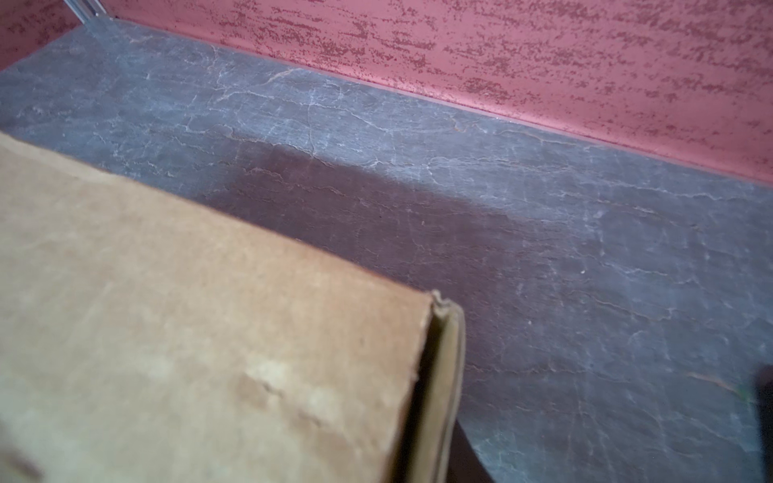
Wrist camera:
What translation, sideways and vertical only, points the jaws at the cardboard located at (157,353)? 0.056 metres left, then 0.031 metres up.
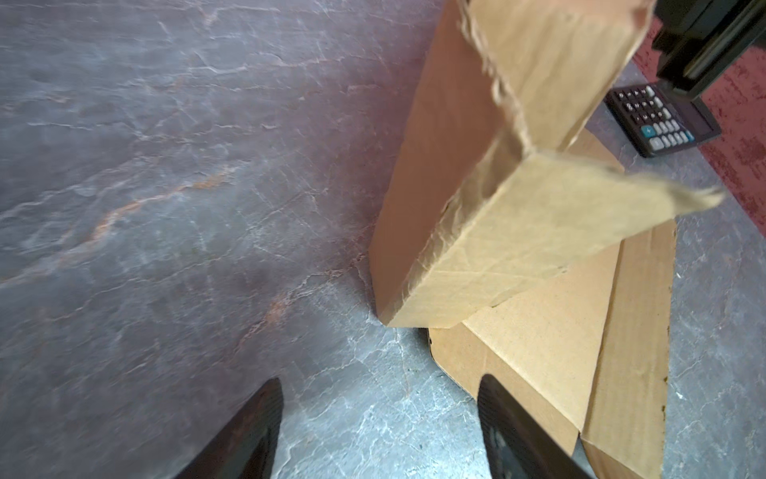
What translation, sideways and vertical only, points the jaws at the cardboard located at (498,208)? 0.031 metres right, then 0.063 metres up.
